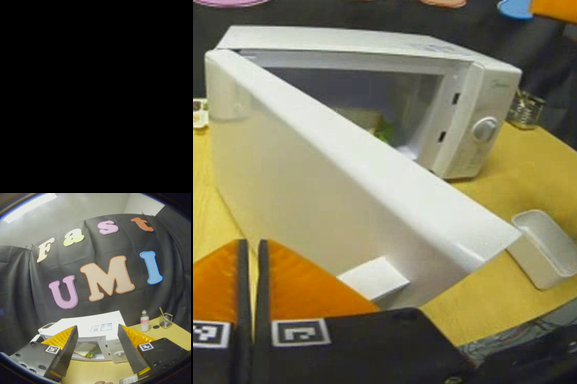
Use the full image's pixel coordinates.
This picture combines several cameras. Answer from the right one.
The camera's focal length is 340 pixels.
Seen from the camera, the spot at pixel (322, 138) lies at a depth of 7 inches.
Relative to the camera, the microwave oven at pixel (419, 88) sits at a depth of 20 inches.
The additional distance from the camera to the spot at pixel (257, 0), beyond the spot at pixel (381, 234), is 16 inches.
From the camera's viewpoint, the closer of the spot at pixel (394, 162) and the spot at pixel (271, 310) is the spot at pixel (271, 310).
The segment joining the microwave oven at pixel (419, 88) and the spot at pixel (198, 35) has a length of 20 inches.
